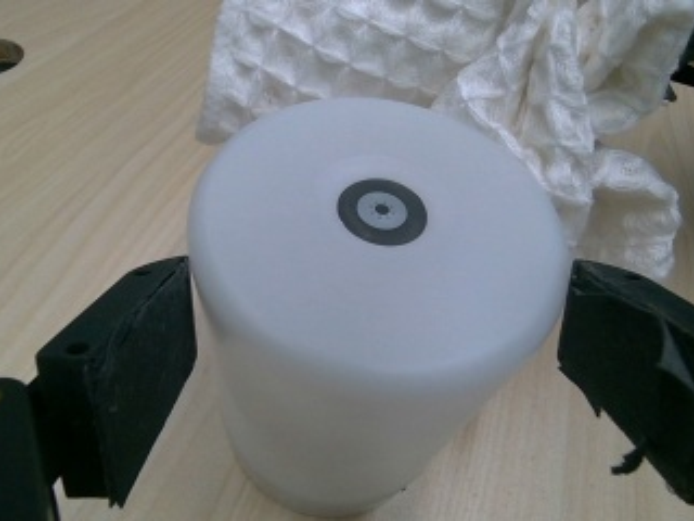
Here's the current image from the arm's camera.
Measured from the camera, the surface at (105, 46) is 0.34 m away.
From the viewpoint of this photo, the surface at (463, 135) is 0.11 m away.
The vector from the surface at (643, 413) to the surface at (105, 46) has a length of 0.40 m.
The surface at (285, 231) appears at a camera distance of 0.10 m.
The surface at (337, 211) and the surface at (463, 135) sit about 0.04 m from each other.
By my estimate, the surface at (337, 211) is 0.10 m from the camera.
The range from the camera to the surface at (430, 333) is 0.09 m.
Measured from the camera, the farther of the surface at (510, 209) and the surface at (643, 413) is the surface at (510, 209).
